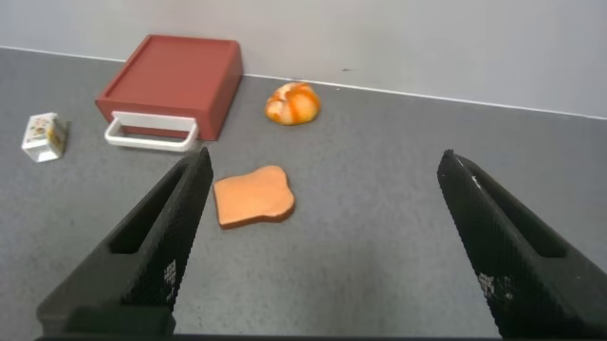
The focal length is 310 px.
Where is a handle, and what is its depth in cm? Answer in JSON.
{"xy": [125, 118], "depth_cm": 52.6}
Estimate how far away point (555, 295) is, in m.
0.066
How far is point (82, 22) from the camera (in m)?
0.647
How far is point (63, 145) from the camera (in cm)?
54.6
